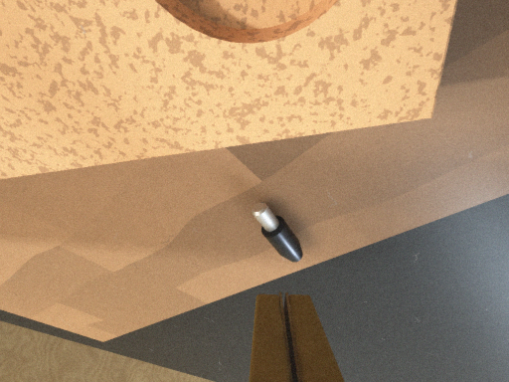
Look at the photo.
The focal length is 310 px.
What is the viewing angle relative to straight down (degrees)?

47

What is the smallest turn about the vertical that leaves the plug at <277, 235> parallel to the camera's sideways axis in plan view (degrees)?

62

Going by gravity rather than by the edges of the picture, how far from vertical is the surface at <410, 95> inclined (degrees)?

90

